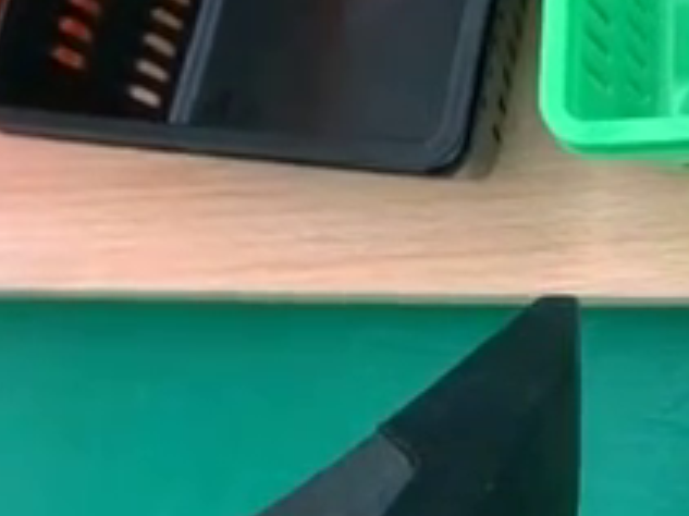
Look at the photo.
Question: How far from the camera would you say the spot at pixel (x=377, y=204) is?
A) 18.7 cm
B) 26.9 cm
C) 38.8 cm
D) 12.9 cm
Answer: B)

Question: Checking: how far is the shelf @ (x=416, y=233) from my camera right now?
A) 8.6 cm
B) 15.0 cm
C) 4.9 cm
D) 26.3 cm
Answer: D)

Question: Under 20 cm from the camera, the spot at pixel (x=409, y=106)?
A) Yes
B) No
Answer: B)

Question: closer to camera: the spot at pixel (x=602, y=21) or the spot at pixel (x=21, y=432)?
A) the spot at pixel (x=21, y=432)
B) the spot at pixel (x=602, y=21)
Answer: B)

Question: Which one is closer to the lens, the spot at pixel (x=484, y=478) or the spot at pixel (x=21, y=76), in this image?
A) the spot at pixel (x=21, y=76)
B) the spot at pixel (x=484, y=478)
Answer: B)

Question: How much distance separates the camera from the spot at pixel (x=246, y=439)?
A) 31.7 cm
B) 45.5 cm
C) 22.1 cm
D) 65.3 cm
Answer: A)

